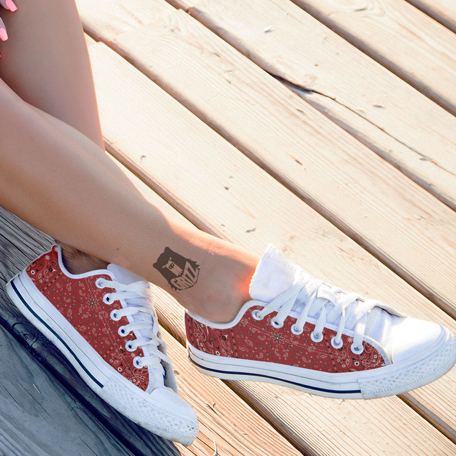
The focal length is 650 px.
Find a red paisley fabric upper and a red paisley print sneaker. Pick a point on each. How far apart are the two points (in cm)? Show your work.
Red paisley fabric upper: at (281, 344), depth: about 60.9 cm
Red paisley print sneaker: at (107, 339), depth: about 61.1 cm
Difference across the image: about 16.3 cm
Depth difference = 61.1 - 60.9 = 0.2 cm
Straight-line distance = sqrt(difference across the image^2 + depth difference^2) = sqrt(16.3^2 + 0.2^2) = 16.3 cm
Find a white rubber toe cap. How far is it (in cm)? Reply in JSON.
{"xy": [154, 410], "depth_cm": 58.5}
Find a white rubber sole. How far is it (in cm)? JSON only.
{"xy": [100, 369], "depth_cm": 60.2}
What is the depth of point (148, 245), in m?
0.570
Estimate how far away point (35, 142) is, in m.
0.542
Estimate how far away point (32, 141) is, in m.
0.541
